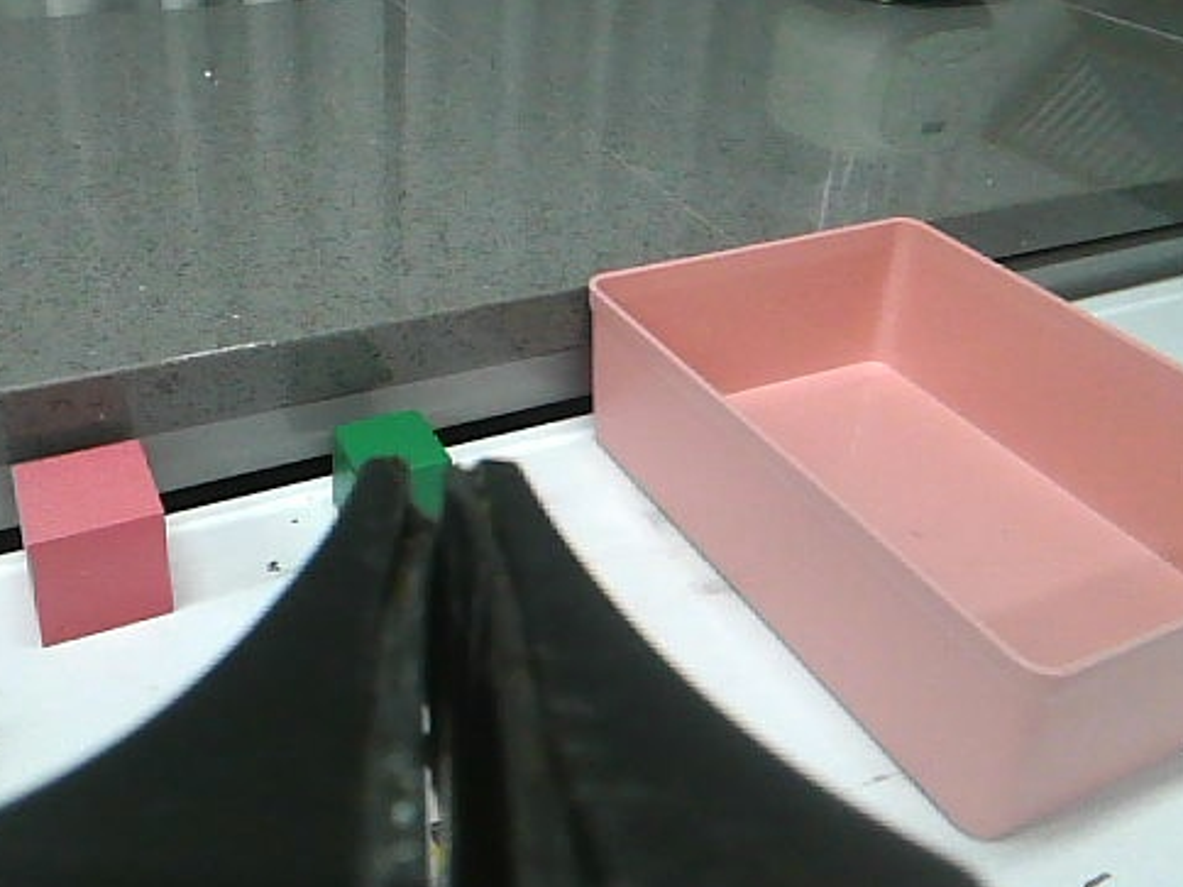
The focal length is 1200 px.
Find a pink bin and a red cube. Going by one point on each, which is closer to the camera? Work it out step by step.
Pink bin: pixel (959, 487), depth ≈ 66.9 cm
Red cube: pixel (91, 516), depth ≈ 53.4 cm
Depths: 53.4 < 66.9
Closer to the camera: red cube
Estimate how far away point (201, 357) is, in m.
0.593
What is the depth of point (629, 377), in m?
0.631
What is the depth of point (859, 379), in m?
0.762
